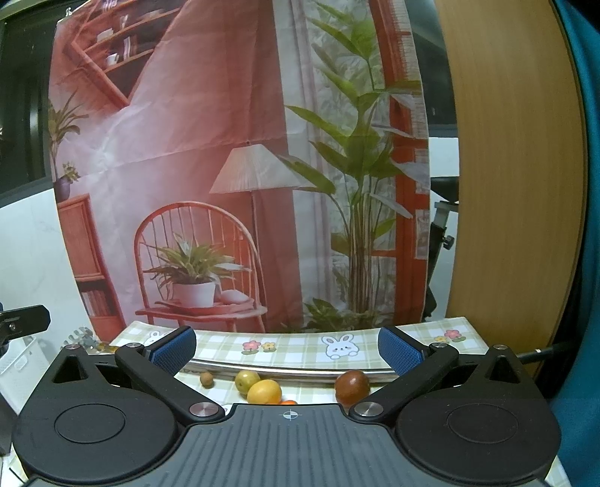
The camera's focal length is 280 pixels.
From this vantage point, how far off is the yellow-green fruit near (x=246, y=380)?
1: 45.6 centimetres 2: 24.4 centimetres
1
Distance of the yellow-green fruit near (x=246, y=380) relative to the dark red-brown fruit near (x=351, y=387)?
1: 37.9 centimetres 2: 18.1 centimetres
2
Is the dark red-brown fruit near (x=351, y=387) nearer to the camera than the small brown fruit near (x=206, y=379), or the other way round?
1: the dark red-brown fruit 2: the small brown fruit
1
